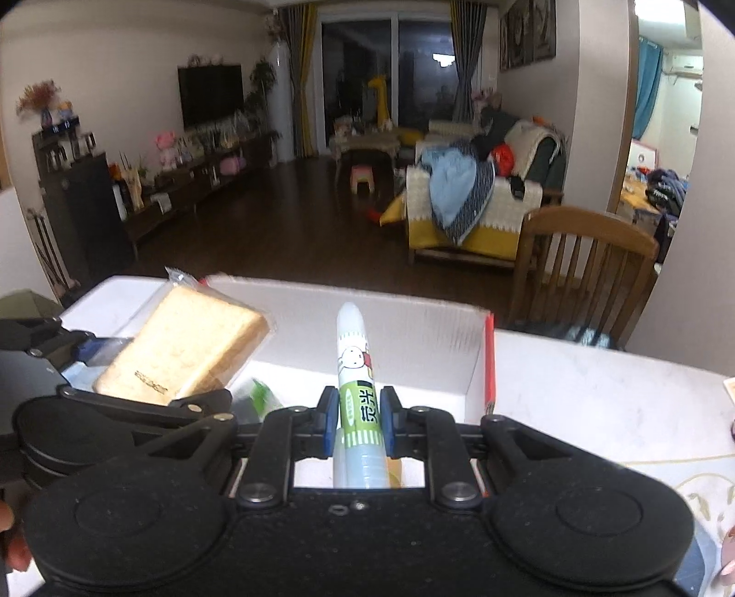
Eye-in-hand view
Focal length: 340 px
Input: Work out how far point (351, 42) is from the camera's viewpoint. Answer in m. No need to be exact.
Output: 3.41 metres
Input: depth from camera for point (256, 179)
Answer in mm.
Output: 3621 millimetres
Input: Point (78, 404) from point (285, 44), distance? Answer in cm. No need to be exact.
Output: 489 centimetres
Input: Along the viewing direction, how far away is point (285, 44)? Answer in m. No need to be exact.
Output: 3.36 metres
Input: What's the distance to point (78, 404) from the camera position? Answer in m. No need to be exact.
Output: 0.09 metres
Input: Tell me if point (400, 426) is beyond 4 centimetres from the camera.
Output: yes
